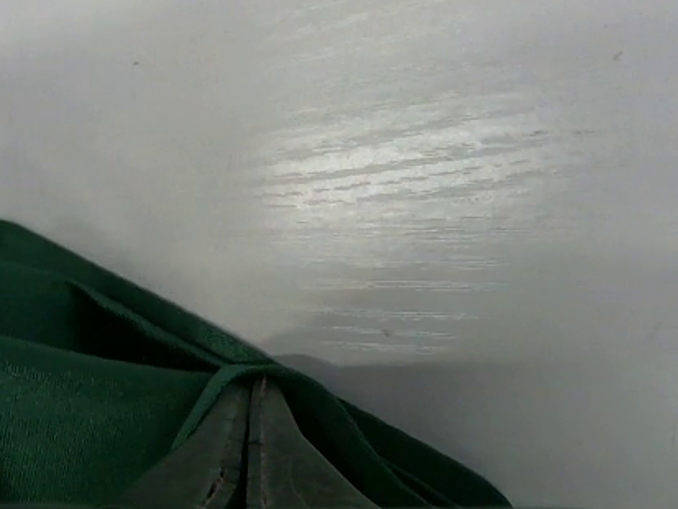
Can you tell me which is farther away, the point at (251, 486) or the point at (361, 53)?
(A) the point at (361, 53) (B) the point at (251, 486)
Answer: A
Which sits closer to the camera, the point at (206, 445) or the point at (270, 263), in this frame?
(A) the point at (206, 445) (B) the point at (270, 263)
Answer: A
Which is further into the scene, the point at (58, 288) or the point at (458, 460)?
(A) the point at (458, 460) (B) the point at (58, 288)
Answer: B
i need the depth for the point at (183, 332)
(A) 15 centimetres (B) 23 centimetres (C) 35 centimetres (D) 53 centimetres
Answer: A
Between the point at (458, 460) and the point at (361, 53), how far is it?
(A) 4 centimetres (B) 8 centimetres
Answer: B
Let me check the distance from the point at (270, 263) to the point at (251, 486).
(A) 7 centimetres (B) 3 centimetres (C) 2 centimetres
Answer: A
